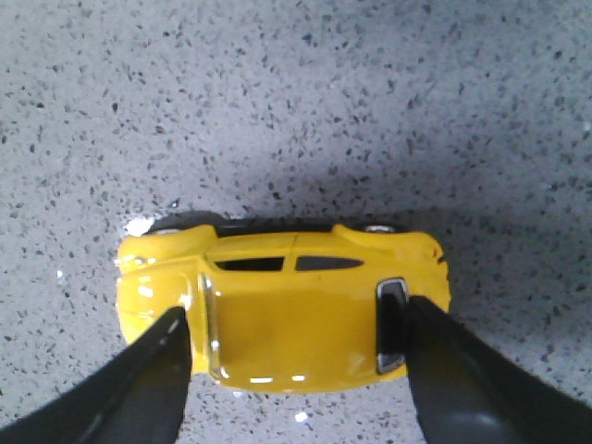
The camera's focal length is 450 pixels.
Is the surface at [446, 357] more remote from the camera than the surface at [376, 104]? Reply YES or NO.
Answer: NO.
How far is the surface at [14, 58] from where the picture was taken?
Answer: 15.2 centimetres.
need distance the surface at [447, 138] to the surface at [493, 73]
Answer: 2.3 centimetres.
